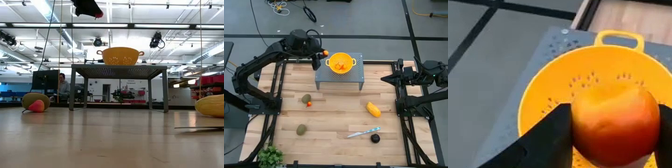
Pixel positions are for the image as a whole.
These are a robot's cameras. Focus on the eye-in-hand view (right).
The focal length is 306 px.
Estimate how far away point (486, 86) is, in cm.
165.0
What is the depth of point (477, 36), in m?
1.902
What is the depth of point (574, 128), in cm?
9.2
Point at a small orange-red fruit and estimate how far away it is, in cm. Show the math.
Position in the image: (614, 121)
Edge pixels: (572, 123), (654, 147)
Apparent span = sqrt((654 - 572)^2 + (147 - 123)^2) = 85 px
Actual span ≈ 2.6 cm
Depth = focal length * actual span / apparent span = 306 * 2.6 / 85 = 9.4 cm
